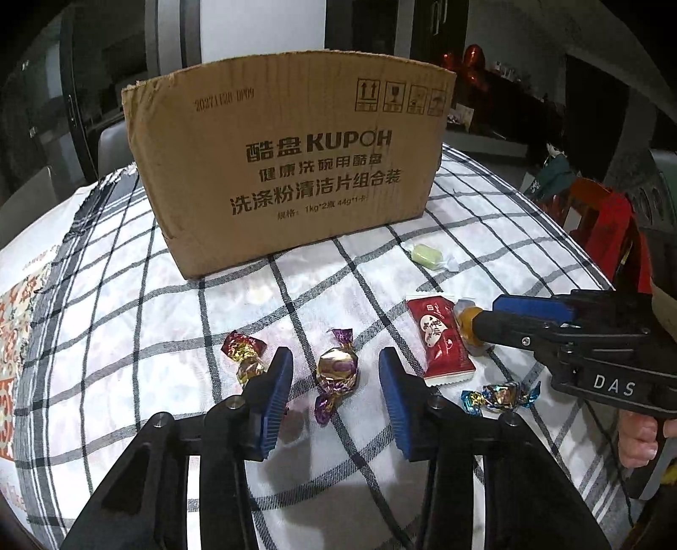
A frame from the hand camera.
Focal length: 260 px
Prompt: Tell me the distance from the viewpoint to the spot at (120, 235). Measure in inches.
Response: It's 9.0 in away.

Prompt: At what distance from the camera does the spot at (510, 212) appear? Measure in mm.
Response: Its depth is about 283 mm.

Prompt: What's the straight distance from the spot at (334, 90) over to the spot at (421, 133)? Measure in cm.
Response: About 8.2 cm, straight-line.

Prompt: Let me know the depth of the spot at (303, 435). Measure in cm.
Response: Depth: 12.0 cm.

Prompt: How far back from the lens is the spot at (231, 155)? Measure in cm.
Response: Its depth is about 12.9 cm.

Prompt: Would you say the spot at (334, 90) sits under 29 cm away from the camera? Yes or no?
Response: Yes

